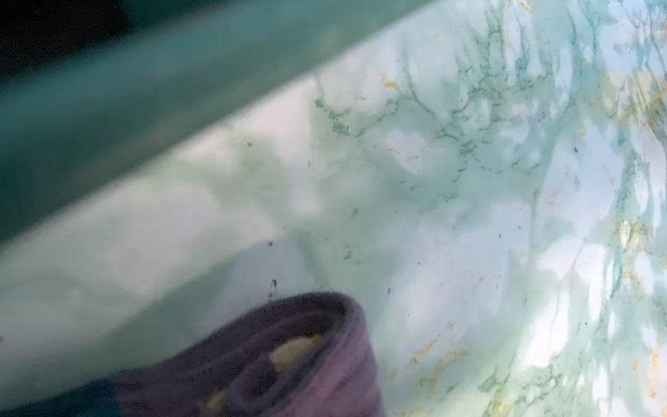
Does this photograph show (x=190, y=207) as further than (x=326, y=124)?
No

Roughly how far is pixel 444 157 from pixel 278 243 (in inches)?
3.41

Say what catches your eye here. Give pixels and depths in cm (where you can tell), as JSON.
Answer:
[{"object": "socks", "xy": [274, 381], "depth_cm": 8.7}, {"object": "tray", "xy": [85, 130]}]

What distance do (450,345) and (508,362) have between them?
0.130ft

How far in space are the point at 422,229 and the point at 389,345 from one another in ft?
0.141

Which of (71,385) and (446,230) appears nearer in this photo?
(71,385)

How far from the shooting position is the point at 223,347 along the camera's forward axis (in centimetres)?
9.6

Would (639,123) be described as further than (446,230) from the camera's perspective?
Yes

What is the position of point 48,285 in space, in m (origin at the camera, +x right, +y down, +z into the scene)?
(-0.060, 0.015, 0.082)

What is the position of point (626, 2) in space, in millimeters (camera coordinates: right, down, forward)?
(238, -157, 347)

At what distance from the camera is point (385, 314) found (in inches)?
5.48

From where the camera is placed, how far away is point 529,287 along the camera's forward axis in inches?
7.74

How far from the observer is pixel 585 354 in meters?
0.220

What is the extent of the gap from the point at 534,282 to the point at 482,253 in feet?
0.138

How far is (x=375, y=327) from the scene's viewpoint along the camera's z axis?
0.136 meters

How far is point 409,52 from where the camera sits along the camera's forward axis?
0.545 feet

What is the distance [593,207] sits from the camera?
25.1 cm

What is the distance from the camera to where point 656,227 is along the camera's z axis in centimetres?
31.3
